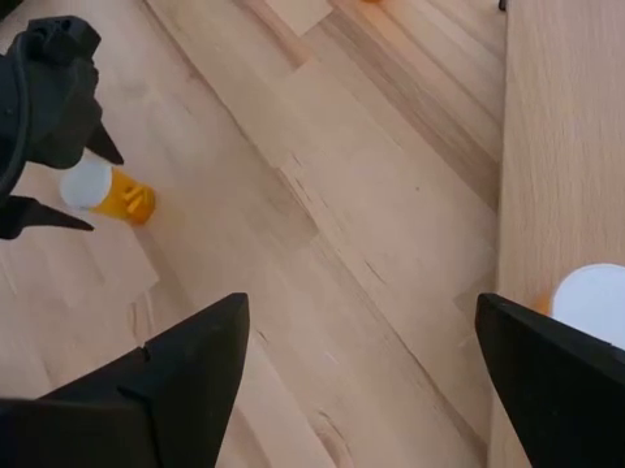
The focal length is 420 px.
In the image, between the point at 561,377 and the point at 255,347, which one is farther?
the point at 255,347

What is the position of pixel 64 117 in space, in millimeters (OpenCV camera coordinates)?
(-134, -63, 231)

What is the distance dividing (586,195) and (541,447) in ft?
0.722

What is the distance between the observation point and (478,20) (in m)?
0.346

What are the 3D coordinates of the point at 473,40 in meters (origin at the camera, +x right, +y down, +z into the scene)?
(0.133, -0.160, 0.343)

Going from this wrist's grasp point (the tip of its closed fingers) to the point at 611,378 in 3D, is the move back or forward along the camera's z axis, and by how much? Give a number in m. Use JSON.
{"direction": "back", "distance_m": 0.047}

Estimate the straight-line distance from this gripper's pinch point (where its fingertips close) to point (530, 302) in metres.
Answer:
0.180

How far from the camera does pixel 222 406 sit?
3.41 inches

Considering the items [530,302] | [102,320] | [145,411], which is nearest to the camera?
[145,411]

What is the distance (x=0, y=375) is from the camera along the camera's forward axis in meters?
0.398

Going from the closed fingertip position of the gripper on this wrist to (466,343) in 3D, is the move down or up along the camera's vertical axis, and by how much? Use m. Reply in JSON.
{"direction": "down", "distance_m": 0.058}

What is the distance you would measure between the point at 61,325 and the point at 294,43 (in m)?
0.339

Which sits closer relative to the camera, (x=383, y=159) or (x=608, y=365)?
(x=608, y=365)

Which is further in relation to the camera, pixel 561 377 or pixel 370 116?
pixel 370 116

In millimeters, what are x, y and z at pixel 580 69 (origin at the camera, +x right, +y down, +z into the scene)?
(175, -108, 268)

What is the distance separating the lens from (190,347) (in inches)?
2.89

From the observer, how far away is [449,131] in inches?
13.03

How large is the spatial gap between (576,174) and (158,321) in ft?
1.100

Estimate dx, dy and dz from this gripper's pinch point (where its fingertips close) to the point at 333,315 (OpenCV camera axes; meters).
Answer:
(0.003, 0.043, 0.214)

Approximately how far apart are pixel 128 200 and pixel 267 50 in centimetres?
19.0

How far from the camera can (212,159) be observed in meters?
0.388

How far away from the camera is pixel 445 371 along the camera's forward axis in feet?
0.954

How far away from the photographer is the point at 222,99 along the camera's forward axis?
0.401 metres

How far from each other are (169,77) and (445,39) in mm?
267

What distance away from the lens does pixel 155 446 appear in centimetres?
6.1

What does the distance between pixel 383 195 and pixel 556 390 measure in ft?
0.879

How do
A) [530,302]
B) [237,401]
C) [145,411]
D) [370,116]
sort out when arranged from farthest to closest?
1. [370,116]
2. [237,401]
3. [530,302]
4. [145,411]
